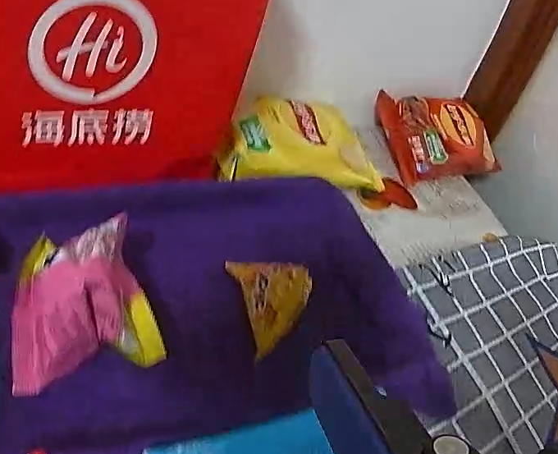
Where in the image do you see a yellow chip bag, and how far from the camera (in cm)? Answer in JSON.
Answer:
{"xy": [295, 142], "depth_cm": 49.0}

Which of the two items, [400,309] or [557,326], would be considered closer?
[400,309]

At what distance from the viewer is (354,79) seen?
58.9cm

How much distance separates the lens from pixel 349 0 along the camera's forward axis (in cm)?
49.6

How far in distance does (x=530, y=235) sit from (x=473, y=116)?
193 millimetres

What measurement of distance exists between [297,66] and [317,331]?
0.292 metres

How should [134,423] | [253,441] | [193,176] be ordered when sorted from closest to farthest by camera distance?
[253,441] → [134,423] → [193,176]

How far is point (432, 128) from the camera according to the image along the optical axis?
2.000 ft

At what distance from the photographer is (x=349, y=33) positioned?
53.1 cm

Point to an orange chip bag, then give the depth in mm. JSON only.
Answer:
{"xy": [439, 138], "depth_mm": 609}

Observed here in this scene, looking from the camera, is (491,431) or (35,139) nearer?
(35,139)

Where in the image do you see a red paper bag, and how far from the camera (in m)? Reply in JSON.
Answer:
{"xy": [90, 23], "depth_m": 0.277}

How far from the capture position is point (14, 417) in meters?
0.249

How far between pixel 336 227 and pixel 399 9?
0.277 meters

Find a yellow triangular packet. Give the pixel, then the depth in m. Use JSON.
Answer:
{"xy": [271, 306], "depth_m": 0.344}

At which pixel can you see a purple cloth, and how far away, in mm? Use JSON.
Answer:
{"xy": [213, 236], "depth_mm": 416}

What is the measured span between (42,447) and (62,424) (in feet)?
0.111

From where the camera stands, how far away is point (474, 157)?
0.642 meters

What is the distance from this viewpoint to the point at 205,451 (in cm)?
23.8

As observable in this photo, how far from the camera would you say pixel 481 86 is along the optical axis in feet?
2.265

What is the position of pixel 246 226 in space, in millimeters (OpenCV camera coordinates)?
(-28, -1, 434)

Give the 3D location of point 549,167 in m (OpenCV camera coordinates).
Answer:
(0.398, -0.080, 0.653)

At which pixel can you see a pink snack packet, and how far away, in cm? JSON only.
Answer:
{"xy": [74, 310], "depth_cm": 26.9}
